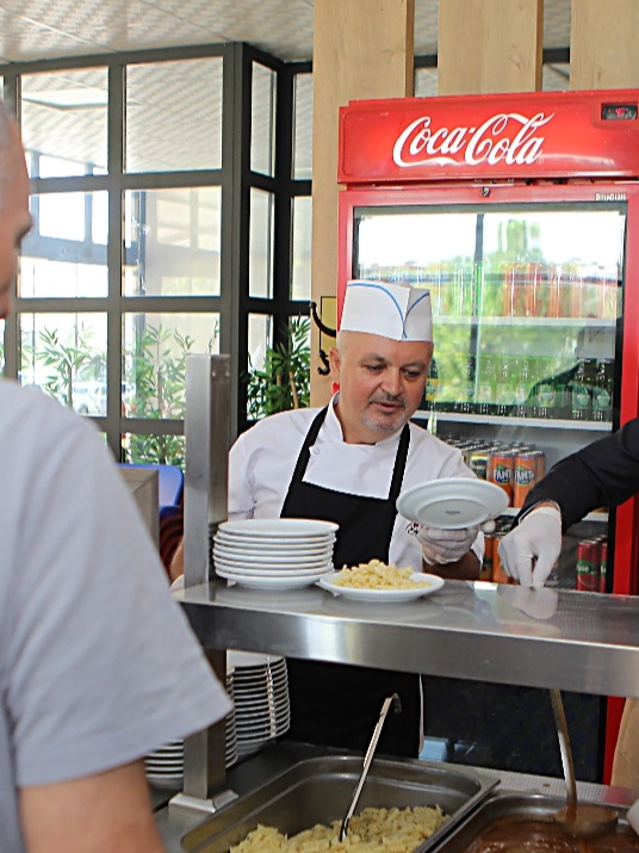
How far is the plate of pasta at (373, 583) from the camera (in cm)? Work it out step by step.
Opposite edges: (320, 579), (443, 586)
Actual size: about 20.6 cm
Apparent size = sqrt((443 - 320)^2 + (586 - 579)^2) = 123 px
Focal length: about 1240 px
Distance from the camera = focal length * actual size / apparent size = 1240 * 20.6 / 123 = 207.7 cm
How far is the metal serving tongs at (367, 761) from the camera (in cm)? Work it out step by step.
Opposite edges: (396, 693), (337, 839)
Actual size: about 28.2 cm
Apparent size = sqrt((396 - 337)^2 + (839 - 693)^2) = 157 px
Distance from the camera = focal length * actual size / apparent size = 1240 * 28.2 / 157 = 222.7 cm
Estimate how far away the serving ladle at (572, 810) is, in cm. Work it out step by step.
Opposite edges: (550, 690), (611, 832)
Actual size: about 27.2 cm
Apparent size = sqrt((611 - 550)^2 + (832 - 690)^2) = 155 px
Distance from the camera = focal length * actual size / apparent size = 1240 * 27.2 / 155 = 217.6 cm
